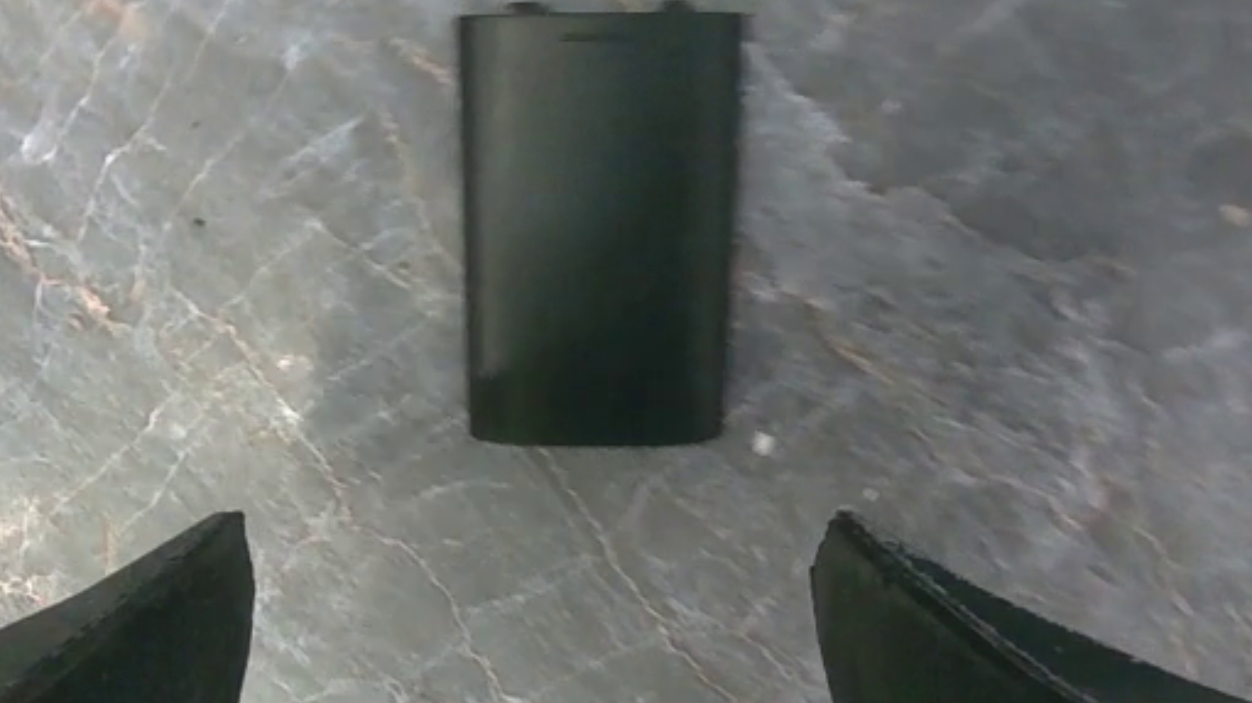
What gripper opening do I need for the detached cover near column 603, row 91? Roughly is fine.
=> 4 centimetres
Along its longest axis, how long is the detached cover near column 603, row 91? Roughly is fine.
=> 6 centimetres
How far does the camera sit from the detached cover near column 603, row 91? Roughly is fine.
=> 14 centimetres
